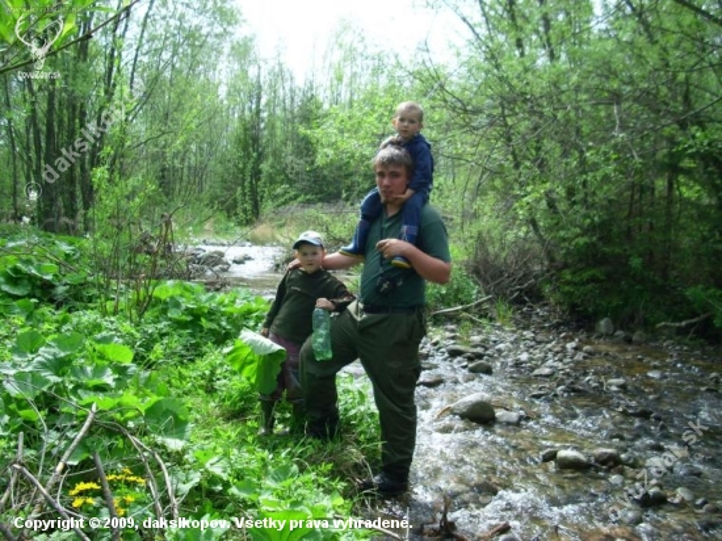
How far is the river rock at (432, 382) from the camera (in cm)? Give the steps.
Endpoints: (417, 382), (444, 380)
Actual size ~ 28.1 cm
Size in pixels = sqrt((444 - 417)**2 + (382 - 380)**2) = 27 px
Focal length ~ 550 px
Distance = focal length * actual size / size in pixels = 550 * 28.1 / 27 = 572.4 cm
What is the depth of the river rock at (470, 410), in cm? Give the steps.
Endpoints: (450, 408), (494, 408)
Actual size ~ 38.7 cm
Size in pixels = 494 - 450 = 44 px
Distance = focal length * actual size / size in pixels = 550 * 38.7 / 44 = 483.8 cm
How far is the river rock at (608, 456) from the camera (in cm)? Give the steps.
Endpoints: (592, 456), (620, 456)
Actual size ~ 20.9 cm
Size in pixels = 620 - 592 = 28 px
Distance = focal length * actual size / size in pixels = 550 * 20.9 / 28 = 410.5 cm
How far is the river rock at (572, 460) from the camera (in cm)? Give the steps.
Endpoints: (555, 459), (588, 459)
Actual size ~ 24.0 cm
Size in pixels = 588 - 555 = 33 px
Distance = focal length * actual size / size in pixels = 550 * 24.0 / 33 = 400.0 cm
